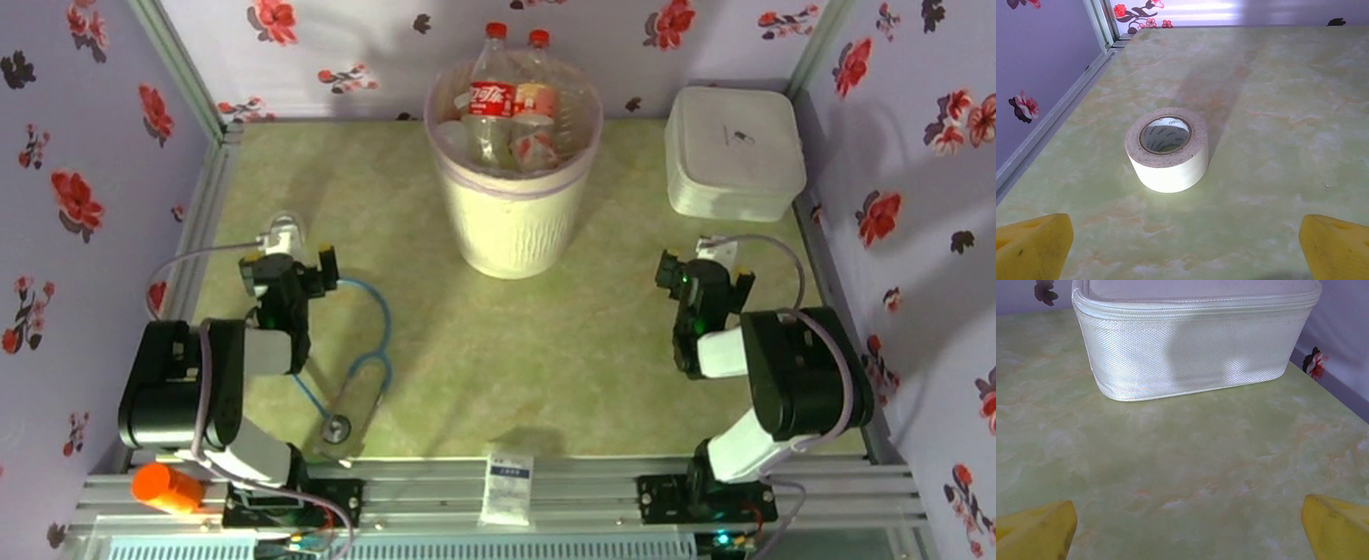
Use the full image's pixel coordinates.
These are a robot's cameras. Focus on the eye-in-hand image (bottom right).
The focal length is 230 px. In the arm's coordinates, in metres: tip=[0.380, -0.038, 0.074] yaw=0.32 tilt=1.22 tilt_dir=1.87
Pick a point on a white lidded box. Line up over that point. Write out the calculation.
White lidded box: at (1194, 338)
Where the gripper would land: (1183, 553)
Offset right in the image ~ 0.008 m
Offset up in the image ~ 0.142 m
Image right, in the arm's axes = (cos(yaw), sin(yaw)) = (cos(0.32), sin(0.32)) = (0.949, 0.315)
Image up, in the arm's axes = (-sin(yaw), cos(yaw)) = (-0.315, 0.949)
Move = offset right * image right + offset up * image up = 0.008 * (0.949, 0.315) + 0.142 * (-0.315, 0.949) = (-0.037, 0.137) m
Goal = tip + move = (0.380, -0.038) + (-0.037, 0.137) = (0.343, 0.099) m
Length of the move = sqrt((-0.037)**2 + 0.137**2) = 0.142 m
Lined up before moving (within 0.02 m)? 0.142 >= 0.02, so no
